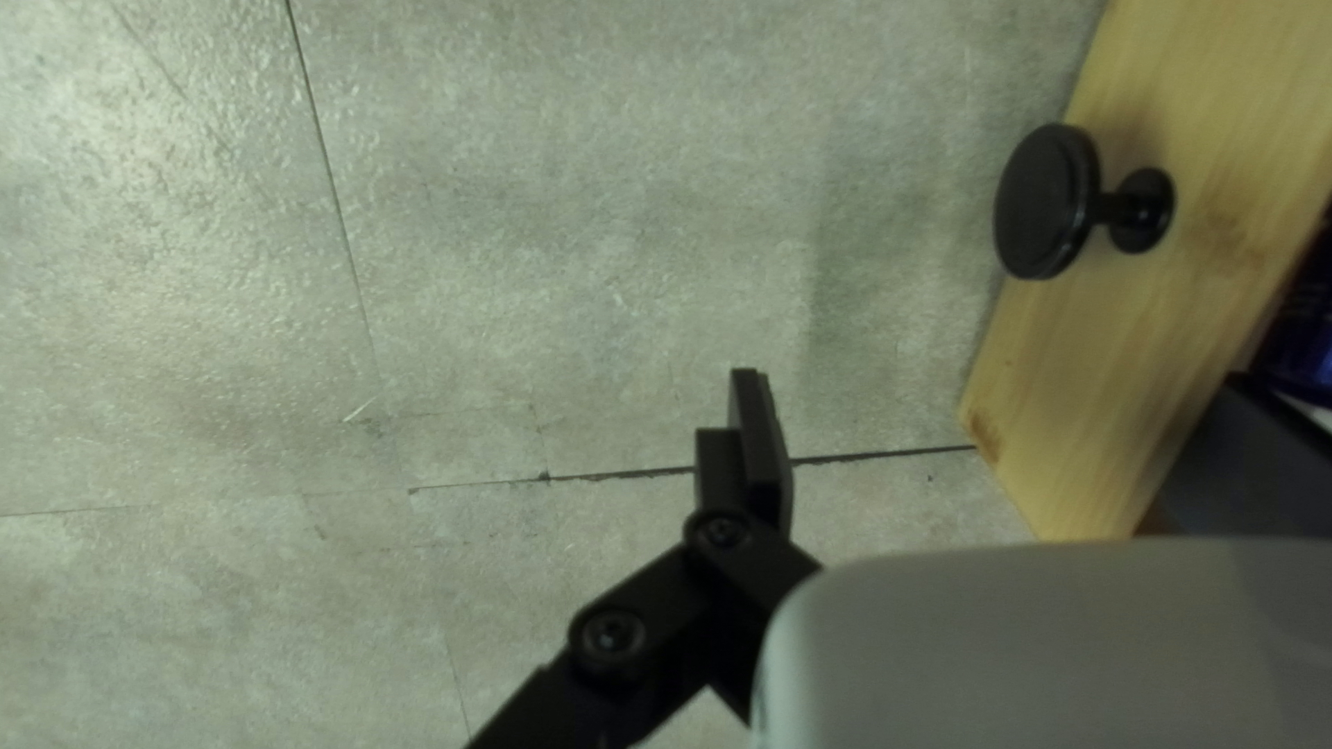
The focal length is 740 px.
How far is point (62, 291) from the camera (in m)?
0.175
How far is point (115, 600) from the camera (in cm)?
22.9
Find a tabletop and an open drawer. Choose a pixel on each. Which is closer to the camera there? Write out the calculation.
Tabletop: at (486, 279), depth ≈ 18.6 cm
Open drawer: at (1166, 319), depth ≈ 14.3 cm
Depths: 14.3 < 18.6
Closer to the camera: open drawer
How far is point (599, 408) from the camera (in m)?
0.211
